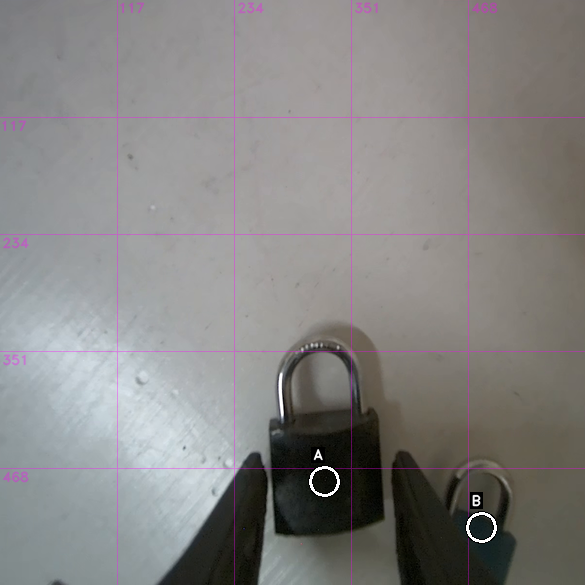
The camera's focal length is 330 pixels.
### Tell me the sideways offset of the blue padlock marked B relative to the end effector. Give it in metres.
Approximately 0.045 meters to the right.

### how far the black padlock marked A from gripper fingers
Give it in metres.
Roughly 0.003 meters.

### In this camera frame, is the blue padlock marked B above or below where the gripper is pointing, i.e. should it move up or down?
Shift down.

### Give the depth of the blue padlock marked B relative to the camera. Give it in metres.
The camera is 0.096 meters from the blue padlock marked B.

